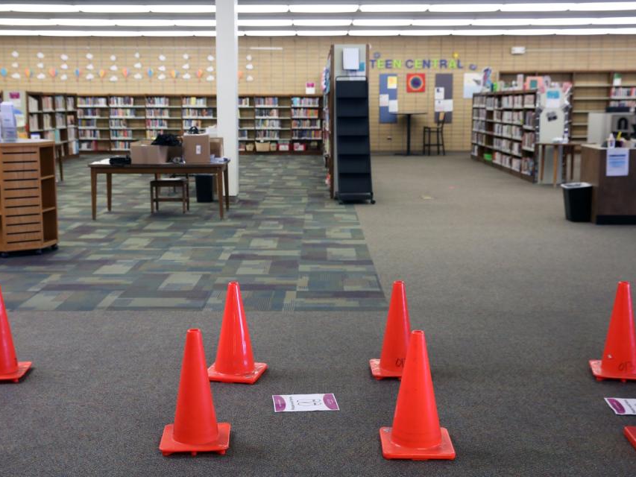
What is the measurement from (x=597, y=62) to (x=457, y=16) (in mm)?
6630

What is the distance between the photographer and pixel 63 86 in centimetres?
1943

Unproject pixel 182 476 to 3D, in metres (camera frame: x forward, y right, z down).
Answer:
(2.36, -0.47, 0.83)

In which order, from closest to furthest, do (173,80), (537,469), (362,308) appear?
(537,469) < (362,308) < (173,80)

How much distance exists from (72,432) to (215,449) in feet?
2.00

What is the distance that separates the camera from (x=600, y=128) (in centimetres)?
1282

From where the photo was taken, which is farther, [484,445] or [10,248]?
[10,248]

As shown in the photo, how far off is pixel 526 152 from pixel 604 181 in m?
5.23

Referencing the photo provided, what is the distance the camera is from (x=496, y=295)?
4735 mm

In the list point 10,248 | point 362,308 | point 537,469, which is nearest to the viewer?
point 537,469

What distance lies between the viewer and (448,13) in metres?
14.5

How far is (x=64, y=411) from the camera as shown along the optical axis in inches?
114

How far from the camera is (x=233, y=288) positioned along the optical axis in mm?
3240

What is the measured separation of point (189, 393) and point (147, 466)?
30cm

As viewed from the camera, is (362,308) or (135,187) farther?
(135,187)

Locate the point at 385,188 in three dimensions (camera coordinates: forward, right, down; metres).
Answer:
(11.17, 1.10, -0.81)

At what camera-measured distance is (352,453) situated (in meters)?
2.53

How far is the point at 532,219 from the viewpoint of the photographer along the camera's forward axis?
804 centimetres

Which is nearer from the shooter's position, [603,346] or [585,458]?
[585,458]

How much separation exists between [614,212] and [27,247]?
6088 mm

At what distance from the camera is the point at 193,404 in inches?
101

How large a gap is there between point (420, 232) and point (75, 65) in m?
15.3

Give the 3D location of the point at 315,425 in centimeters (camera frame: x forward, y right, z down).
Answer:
(277, -1, 76)
